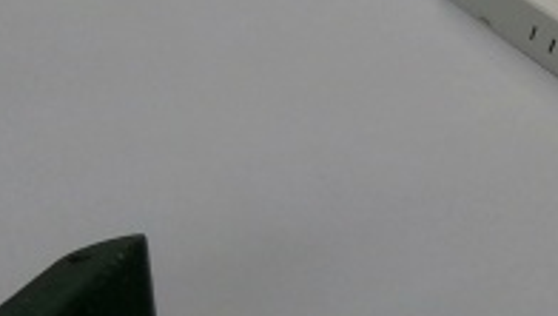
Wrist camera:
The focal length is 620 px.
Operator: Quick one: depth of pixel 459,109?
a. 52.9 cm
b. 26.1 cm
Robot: b. 26.1 cm
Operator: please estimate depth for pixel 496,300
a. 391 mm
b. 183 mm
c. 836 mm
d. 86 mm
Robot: b. 183 mm
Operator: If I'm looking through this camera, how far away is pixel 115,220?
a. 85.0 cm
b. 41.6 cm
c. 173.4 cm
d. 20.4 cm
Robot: d. 20.4 cm
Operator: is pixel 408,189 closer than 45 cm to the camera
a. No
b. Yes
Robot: b. Yes
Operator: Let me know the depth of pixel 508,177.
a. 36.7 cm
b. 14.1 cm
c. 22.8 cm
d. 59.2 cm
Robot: c. 22.8 cm
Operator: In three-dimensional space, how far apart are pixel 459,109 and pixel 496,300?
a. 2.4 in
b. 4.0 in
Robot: b. 4.0 in
